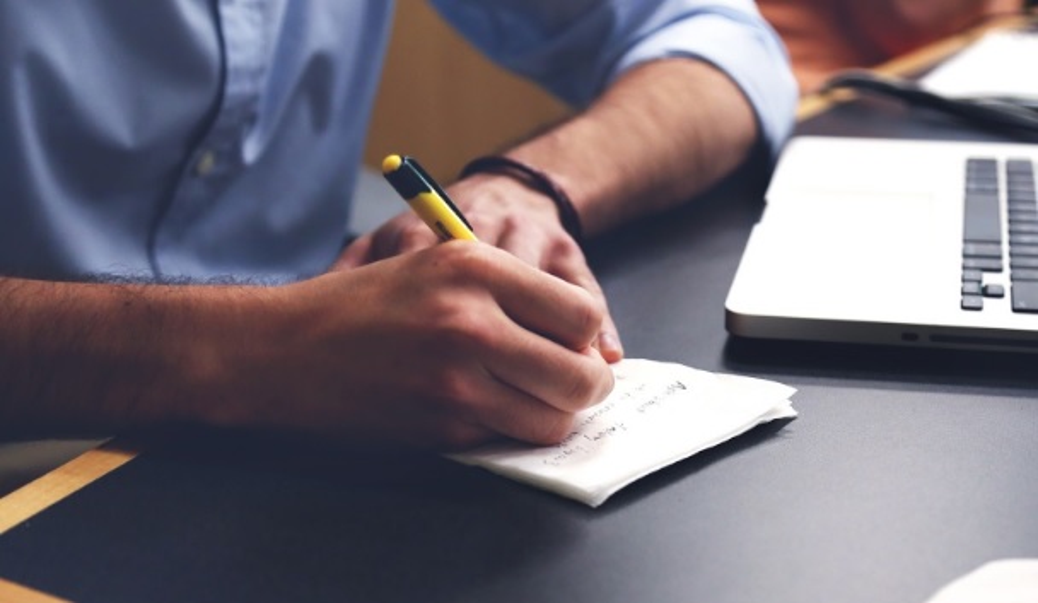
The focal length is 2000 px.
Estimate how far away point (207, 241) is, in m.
1.109
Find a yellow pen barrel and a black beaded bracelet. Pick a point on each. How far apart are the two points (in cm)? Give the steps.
Yellow pen barrel: pixel (441, 217), depth ~ 79.3 cm
Black beaded bracelet: pixel (533, 183), depth ~ 98.5 cm
Difference across the image ~ 4.5 cm
Depth difference = 98.5 - 79.3 = 19.2 cm
Total distance = sqrt(difference across the image**2 + depth difference**2) = sqrt(4.5**2 + 19.2**2) = 19.7 cm
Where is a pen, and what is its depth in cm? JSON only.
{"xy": [427, 199], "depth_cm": 78.8}
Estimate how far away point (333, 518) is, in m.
0.717
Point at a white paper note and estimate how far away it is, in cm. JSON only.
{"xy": [641, 431], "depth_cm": 75.9}
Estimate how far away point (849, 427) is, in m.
0.773
